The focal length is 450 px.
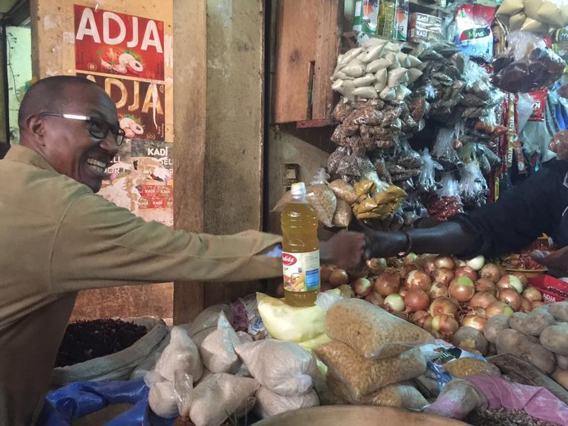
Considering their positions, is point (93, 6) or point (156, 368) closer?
point (156, 368)

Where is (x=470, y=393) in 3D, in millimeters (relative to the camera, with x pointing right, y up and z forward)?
(670, -649, 1606)

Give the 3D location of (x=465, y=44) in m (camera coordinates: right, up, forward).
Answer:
(1.48, 1.37, 3.69)

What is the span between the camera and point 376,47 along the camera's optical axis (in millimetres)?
2748

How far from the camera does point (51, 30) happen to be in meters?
2.93

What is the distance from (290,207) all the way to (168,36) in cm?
188

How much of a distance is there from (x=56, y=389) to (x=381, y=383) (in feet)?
5.22

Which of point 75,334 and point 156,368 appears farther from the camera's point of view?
point 75,334

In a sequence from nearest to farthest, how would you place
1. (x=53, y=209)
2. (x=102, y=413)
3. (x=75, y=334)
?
1. (x=53, y=209)
2. (x=102, y=413)
3. (x=75, y=334)

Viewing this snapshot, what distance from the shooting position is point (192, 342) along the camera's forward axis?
1611 mm

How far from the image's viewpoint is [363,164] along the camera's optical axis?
9.32 ft

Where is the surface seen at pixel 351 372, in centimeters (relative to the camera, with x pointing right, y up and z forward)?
(22, -53, 149)

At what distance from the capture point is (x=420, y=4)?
11.6 ft

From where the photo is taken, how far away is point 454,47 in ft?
10.7

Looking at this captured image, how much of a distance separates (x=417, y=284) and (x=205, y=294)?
4.76 ft

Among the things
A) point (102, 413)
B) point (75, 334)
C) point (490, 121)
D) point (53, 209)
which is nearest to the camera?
point (53, 209)

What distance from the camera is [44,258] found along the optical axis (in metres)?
1.45

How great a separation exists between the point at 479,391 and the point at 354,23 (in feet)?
8.02

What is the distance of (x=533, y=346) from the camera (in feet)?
7.08

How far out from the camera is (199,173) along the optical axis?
3.05m

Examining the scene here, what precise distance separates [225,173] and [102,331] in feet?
4.26

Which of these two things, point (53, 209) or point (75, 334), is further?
point (75, 334)

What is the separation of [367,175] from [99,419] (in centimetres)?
200
